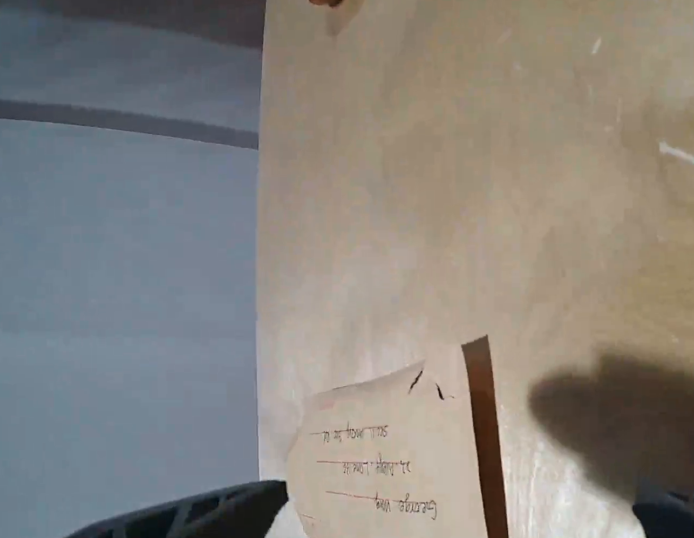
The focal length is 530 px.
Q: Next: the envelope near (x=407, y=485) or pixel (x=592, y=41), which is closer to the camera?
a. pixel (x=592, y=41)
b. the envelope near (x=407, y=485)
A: a
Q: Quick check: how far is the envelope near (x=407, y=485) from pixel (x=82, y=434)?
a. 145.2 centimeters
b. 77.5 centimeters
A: a
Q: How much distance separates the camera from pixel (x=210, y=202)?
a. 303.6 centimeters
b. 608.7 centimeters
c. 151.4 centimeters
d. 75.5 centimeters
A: c
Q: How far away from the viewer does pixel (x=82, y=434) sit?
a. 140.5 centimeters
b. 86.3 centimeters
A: a
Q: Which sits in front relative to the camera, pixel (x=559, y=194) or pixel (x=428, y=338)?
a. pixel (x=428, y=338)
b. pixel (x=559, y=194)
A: b
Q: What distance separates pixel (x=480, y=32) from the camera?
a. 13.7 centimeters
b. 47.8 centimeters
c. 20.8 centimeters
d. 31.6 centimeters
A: c
